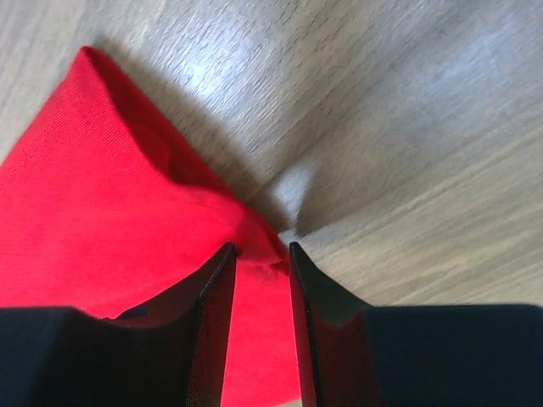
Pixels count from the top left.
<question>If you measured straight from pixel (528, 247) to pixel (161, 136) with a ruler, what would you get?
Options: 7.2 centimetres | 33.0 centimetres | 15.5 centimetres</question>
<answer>15.5 centimetres</answer>
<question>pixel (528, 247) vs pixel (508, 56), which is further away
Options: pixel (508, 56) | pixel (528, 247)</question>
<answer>pixel (528, 247)</answer>
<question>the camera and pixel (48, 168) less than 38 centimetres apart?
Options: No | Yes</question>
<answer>Yes</answer>
